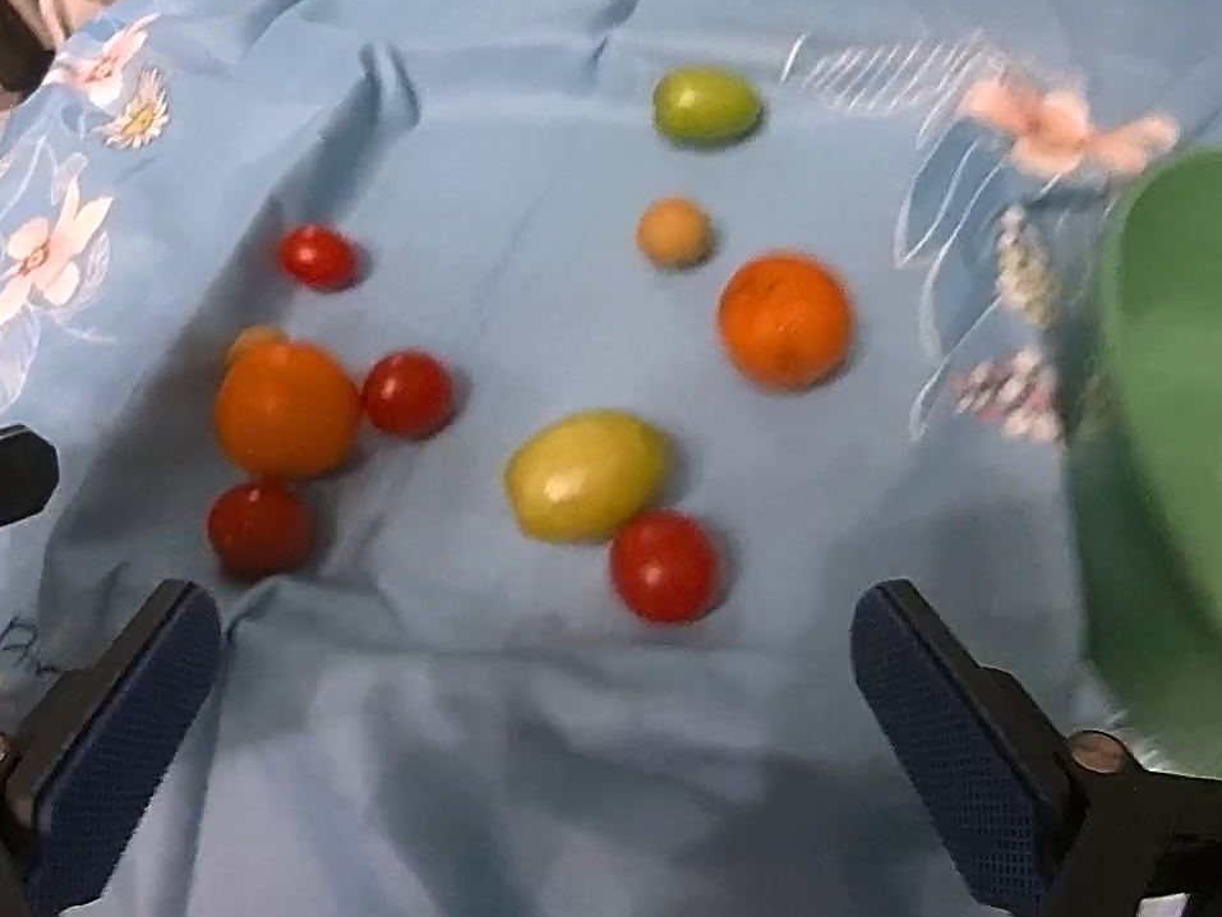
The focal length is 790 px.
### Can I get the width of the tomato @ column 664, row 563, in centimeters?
The width of the tomato @ column 664, row 563 is 2.8 cm.

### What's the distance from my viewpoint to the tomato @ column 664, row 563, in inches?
The camera is separated from the tomato @ column 664, row 563 by 7.3 in.

